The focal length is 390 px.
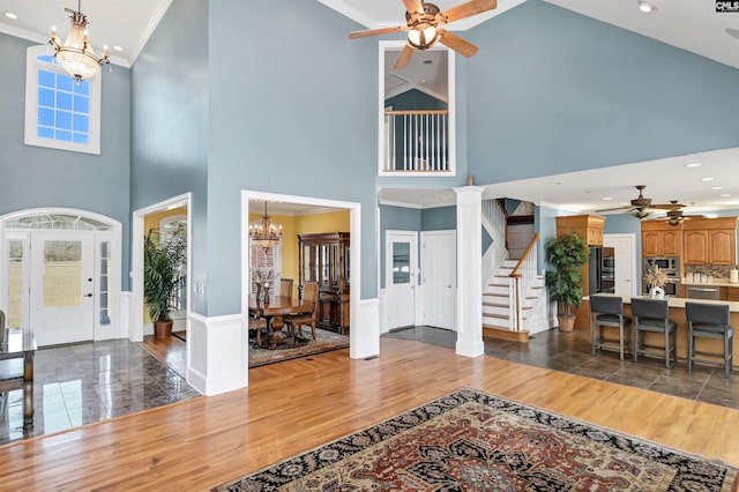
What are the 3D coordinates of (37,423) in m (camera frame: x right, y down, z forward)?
(-3.02, 1.62, 3.51)

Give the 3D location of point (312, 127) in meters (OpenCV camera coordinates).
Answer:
(-0.77, -1.60, 5.22)

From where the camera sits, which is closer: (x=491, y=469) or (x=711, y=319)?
(x=491, y=469)

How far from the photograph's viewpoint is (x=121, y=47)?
22.5ft

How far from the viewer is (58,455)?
9.77 ft

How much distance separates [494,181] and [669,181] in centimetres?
243

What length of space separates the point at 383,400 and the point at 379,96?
4453 millimetres

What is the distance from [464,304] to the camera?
234 inches

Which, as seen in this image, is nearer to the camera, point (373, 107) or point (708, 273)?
point (373, 107)

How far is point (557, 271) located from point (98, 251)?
8.80m

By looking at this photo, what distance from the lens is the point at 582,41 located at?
4.74 m

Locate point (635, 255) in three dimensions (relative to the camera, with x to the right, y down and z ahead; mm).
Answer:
(6536, 241, 9469)

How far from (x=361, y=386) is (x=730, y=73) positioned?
4.96m

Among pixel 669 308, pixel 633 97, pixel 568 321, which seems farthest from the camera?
pixel 568 321

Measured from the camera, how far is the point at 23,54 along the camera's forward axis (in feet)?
20.7

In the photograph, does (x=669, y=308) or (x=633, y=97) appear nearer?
(x=633, y=97)

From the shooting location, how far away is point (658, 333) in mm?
5703

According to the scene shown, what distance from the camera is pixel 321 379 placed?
4.79 m

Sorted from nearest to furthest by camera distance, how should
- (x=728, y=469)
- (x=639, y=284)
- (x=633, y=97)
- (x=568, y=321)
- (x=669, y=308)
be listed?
(x=728, y=469)
(x=633, y=97)
(x=669, y=308)
(x=568, y=321)
(x=639, y=284)

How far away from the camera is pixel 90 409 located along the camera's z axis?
3854mm

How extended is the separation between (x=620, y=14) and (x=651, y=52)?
674 millimetres

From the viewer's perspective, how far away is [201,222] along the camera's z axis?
14.4ft

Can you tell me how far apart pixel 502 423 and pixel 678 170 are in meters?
3.84
